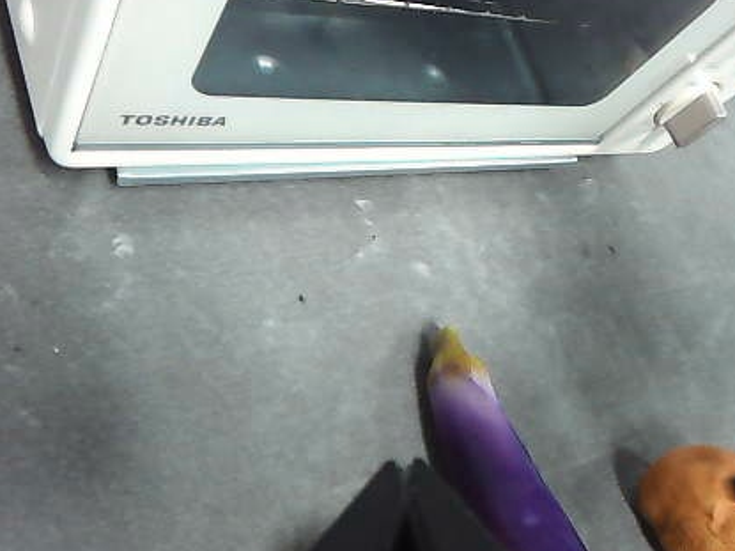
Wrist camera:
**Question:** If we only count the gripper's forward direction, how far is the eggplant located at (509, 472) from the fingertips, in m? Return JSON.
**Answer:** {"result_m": 0.182}

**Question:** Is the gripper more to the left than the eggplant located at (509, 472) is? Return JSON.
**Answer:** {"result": true}

